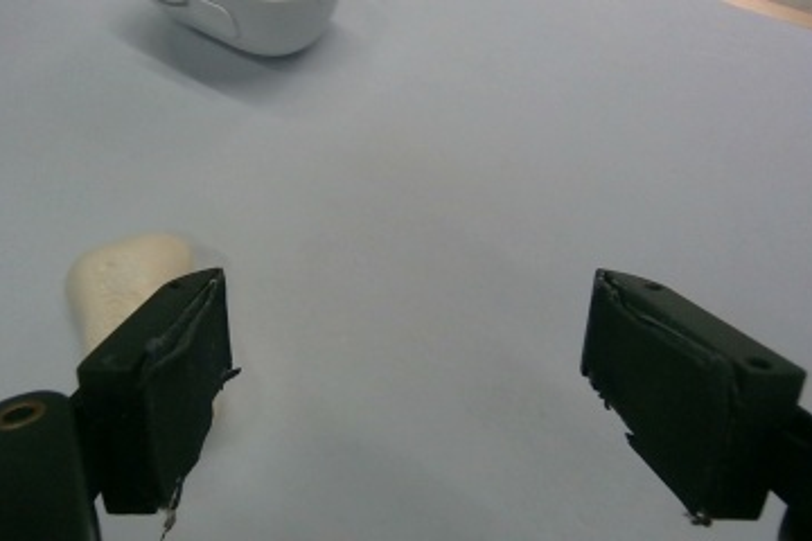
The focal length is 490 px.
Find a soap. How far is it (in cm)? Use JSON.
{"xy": [125, 278], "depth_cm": 18.9}
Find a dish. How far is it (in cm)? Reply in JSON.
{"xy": [256, 23], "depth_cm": 26.1}
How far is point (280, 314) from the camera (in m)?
0.22
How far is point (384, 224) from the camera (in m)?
0.24
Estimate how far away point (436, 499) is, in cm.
18.0
